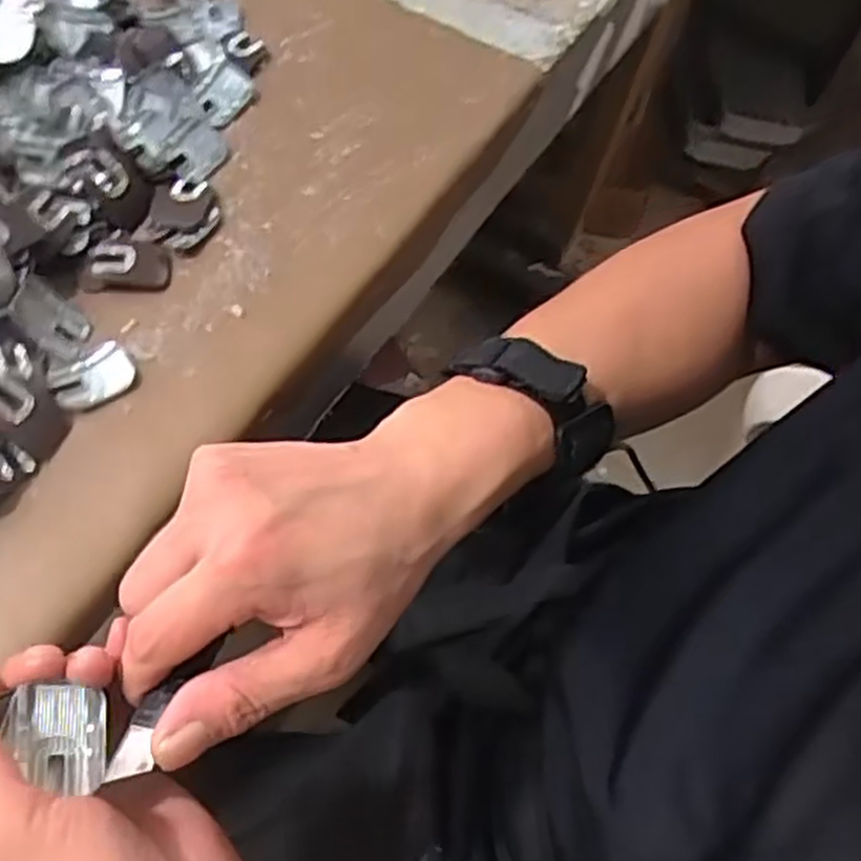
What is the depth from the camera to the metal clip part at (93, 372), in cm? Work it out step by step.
Edge pixels: (54, 397), (133, 358)
Physical size across the line of sight: about 4.4 cm
Size in the image = sqrt((133 - 54)^2 + (397 - 358)^2) = 88 px
Focal length: about 830 px
Depth = focal length * physical size / size in the image = 830 * 4.4 / 88 = 41.5 cm
